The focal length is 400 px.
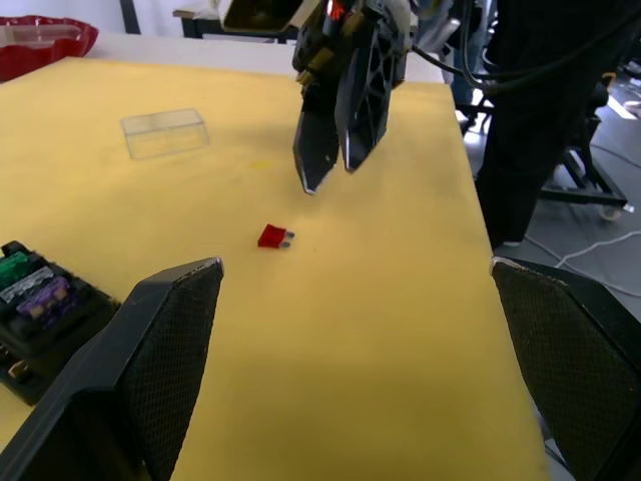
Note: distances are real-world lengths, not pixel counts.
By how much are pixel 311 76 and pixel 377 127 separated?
0.065 metres

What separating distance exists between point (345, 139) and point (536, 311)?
0.139 meters

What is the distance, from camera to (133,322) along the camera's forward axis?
6.5 cm

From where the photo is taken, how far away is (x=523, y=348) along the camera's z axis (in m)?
0.086

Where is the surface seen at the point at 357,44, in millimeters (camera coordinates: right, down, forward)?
(22, -101, 207)

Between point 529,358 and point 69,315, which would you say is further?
point 69,315

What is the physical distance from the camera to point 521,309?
0.286ft

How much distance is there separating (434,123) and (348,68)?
219 mm

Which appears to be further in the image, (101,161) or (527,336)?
(101,161)

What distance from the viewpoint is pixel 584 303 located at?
0.228 ft

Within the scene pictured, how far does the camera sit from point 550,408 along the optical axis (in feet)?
0.247

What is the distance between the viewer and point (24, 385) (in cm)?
15.8

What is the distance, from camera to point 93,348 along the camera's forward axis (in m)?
0.061

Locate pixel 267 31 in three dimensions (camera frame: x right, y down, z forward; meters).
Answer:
(-0.028, -0.121, 0.231)

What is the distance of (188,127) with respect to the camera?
353 millimetres

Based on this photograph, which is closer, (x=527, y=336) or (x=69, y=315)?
(x=527, y=336)
